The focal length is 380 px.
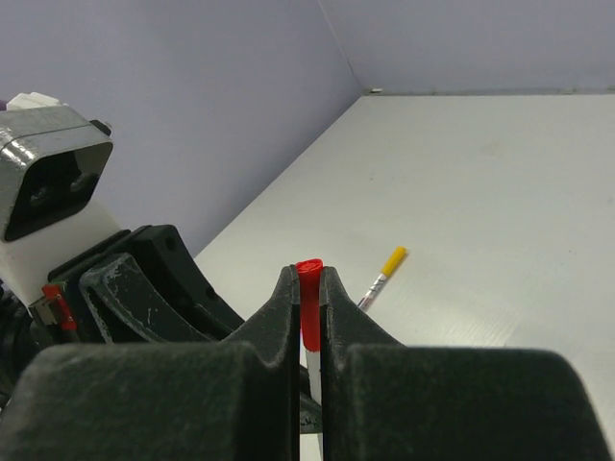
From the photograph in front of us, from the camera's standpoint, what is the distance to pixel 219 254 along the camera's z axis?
675 millimetres

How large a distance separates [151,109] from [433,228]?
493 mm

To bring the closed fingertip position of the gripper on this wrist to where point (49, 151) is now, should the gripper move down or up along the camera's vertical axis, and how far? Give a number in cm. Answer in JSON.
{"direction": "up", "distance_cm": 4.4}

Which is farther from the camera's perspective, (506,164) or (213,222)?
(213,222)

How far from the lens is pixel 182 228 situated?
2.343 ft

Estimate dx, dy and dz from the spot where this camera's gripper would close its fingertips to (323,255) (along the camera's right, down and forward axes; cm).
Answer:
(1.4, 1.3, 37.8)

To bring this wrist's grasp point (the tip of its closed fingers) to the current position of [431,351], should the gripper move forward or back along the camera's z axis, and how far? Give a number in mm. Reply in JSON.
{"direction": "back", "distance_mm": 115}

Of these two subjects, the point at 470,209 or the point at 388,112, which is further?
the point at 388,112

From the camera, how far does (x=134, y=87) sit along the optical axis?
1.976 ft

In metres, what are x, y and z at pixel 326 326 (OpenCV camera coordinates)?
(0.003, 0.022, 0.090)

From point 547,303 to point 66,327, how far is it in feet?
1.169

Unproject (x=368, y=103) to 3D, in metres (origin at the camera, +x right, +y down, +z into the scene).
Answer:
(0.114, -0.276, 0.785)

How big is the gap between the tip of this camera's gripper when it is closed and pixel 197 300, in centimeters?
6.3

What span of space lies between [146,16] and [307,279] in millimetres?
633

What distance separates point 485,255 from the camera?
395 millimetres

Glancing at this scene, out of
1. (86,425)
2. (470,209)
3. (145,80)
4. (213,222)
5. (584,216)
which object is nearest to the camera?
(86,425)

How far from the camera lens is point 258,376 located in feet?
0.143

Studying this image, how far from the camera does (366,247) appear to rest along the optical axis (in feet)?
1.623

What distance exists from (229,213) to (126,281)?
0.618 metres

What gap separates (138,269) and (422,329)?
29.3 centimetres

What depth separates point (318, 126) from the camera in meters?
0.821

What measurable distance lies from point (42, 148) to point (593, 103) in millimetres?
577

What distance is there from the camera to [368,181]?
1.947ft

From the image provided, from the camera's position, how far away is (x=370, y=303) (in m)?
0.430

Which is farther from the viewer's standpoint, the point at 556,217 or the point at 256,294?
the point at 256,294

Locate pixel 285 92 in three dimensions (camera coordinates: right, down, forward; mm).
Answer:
(-56, -287, 755)

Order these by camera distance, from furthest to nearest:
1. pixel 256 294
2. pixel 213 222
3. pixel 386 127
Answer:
pixel 213 222 → pixel 386 127 → pixel 256 294
